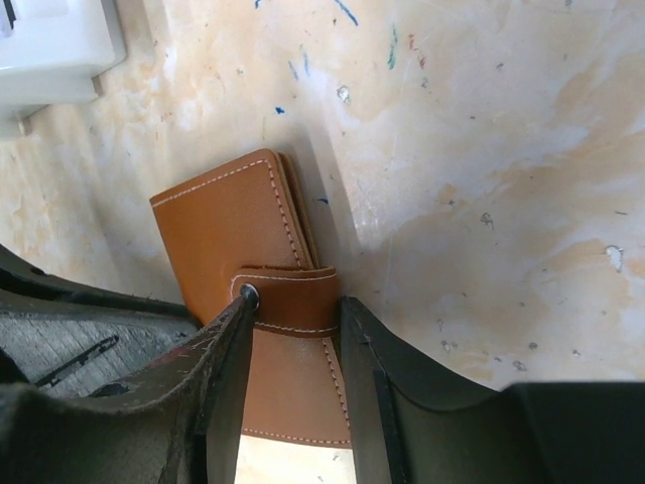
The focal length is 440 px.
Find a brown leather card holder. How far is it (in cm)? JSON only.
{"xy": [230, 217], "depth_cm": 15.6}
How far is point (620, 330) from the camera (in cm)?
10.6
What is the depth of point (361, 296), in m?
0.149
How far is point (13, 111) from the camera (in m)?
0.238
